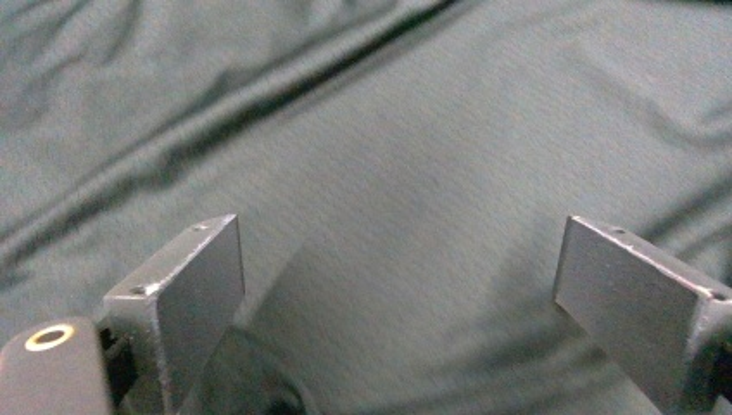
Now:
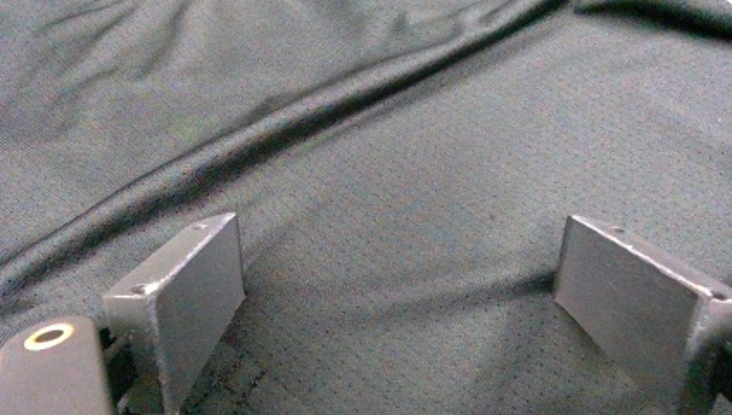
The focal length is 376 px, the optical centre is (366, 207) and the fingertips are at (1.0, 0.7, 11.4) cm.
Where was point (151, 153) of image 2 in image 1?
[121, 134]
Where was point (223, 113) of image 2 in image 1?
[188, 92]
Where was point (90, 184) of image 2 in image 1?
[68, 165]
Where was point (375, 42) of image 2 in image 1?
[326, 14]
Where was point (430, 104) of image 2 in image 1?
[382, 78]
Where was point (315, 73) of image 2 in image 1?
[271, 50]
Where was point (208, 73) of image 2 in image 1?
[170, 55]
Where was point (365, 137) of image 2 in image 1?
[325, 115]
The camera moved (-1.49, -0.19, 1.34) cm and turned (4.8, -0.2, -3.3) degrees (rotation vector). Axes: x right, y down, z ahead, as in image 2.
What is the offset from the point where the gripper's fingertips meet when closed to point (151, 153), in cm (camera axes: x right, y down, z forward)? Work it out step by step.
Match in image 1: (121, 134)
Lens distortion: small
Without the rotation = (121, 134) rotated by (-4.8, 0.2, 3.3) degrees = (130, 153)
Shift in x = 130 - 151 = -21 px
Pixels from centre = 130 - 366 = -236 px
Depth = (focal length × move right - pixels from centre × move ahead) / shift = (376 × (-1.49) - (-236) × 1.34) / (-21) = (-560.24 - (-316.24)) / (-21) = -244 / (-21) = 11.6 cm
Right of the camera = (x - centre x) × depth / focal length = (151 - 366) × 11.6 / 376 = -6.6 cm
Down from the camera = (y - centre y) × depth / focal length = (153 - 207) × 11.6 / 376 = -1.7 cm
From the fingertips = (right, down, depth) - fingertips = (-6.6, -1.7, 11.6) - (1.0, 0.7, 11.4) = (-7.6, -2.4, 0.2) cm
Would closing now pinch that exact spot? no
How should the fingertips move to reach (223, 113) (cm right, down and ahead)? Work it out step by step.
Match in image 1: (188, 92)
Lens distortion: small
Without the rotation = (188, 92) rotated by (-4.8, 0.2, 3.3) degrees = (199, 116)
Shift in x = 199 - 223 = -24 px
Pixels from centre = 199 - 366 = -167 px
Depth = (focal length × move right - pixels from centre × move ahead) / shift = (376 × (-1.49) - (-167) × 1.34) / (-24) = (-560.24 - (-223.78)) / (-24) = -336.46 / (-24) = 14.0 cm
Right of the camera = (x - centre x) × depth / focal length = (223 - 366) × 14.0 / 376 = -5.3 cm
Down from the camera = (y - centre y) × depth / focal length = (113 - 207) × 14.0 / 376 = -3.5 cm
From the fingertips = (right, down, depth) - fingertips = (-5.3, -3.5, 14.0) - (1.0, 0.7, 11.4) = (-6.3, -4.2, 2.6) cm
Would closing now pinch that exact spot? no
